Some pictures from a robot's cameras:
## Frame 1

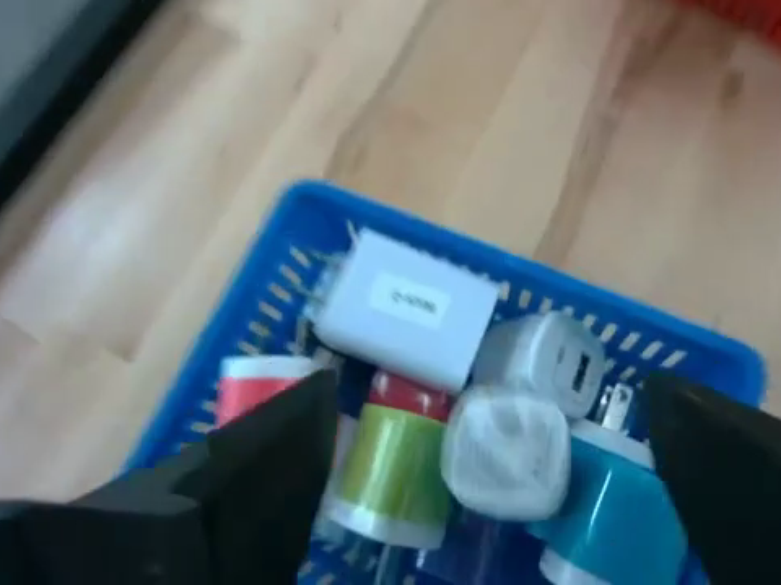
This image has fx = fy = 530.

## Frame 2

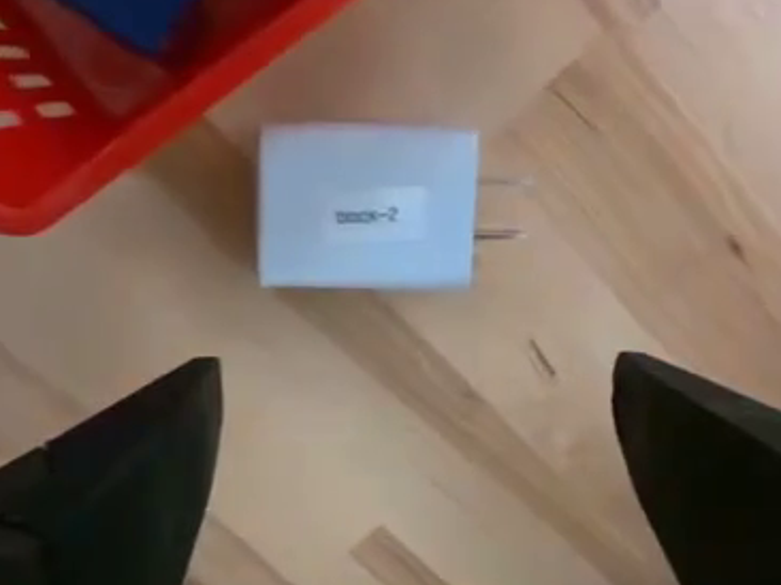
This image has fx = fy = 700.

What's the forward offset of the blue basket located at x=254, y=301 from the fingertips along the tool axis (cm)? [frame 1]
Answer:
6.3
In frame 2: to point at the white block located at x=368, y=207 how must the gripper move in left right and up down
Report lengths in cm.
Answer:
1.0 left, 1.6 up
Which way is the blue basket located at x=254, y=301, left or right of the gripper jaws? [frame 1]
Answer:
left
